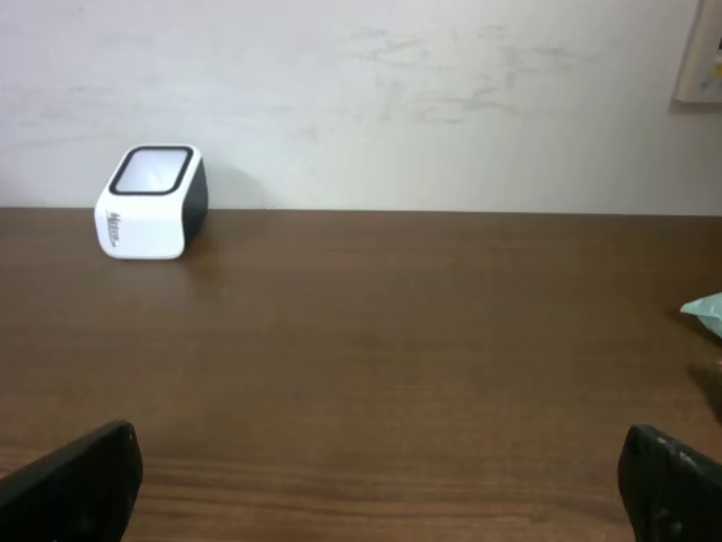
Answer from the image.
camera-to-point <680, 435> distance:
305 millimetres
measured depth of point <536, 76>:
542 millimetres
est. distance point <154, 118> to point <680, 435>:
607 millimetres
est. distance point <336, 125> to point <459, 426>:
393 millimetres
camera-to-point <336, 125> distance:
582 millimetres
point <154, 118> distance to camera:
589 millimetres
